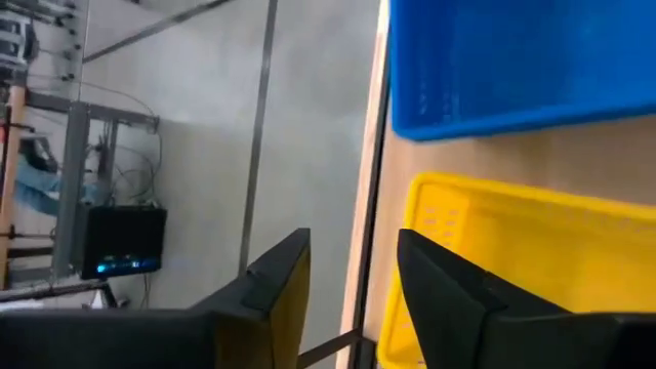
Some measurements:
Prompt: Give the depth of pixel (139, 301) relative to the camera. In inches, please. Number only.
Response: 97.8

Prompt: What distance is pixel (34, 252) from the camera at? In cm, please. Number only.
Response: 230.8

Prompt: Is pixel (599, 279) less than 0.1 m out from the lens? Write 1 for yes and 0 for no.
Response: 0

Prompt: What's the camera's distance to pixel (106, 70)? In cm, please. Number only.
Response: 333.0

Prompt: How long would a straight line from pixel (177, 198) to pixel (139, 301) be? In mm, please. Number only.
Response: 926

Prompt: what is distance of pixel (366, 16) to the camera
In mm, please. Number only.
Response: 1311

